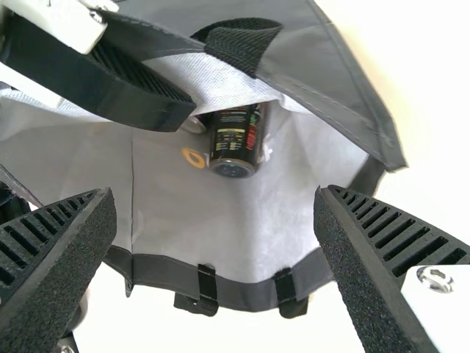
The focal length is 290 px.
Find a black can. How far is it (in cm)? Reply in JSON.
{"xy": [239, 126], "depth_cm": 37.0}
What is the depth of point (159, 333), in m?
0.361
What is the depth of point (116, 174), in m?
0.273
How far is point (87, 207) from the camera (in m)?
0.097
